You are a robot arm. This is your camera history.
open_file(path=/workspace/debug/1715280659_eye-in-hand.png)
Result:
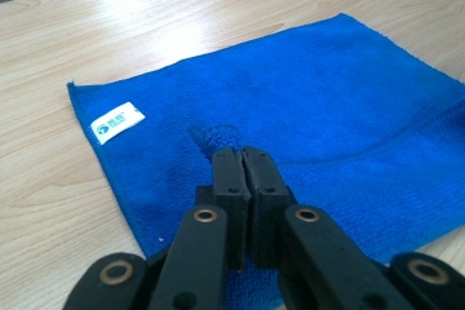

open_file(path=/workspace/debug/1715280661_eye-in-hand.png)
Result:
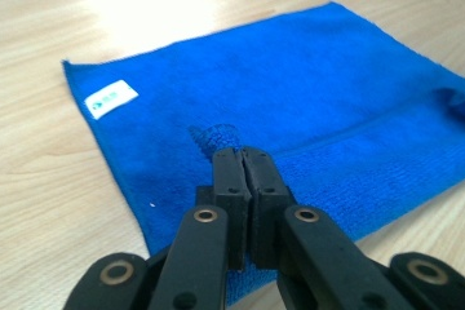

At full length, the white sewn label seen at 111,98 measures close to 1.4 inches.
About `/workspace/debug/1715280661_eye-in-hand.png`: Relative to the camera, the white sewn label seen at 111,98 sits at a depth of 8.1 inches.
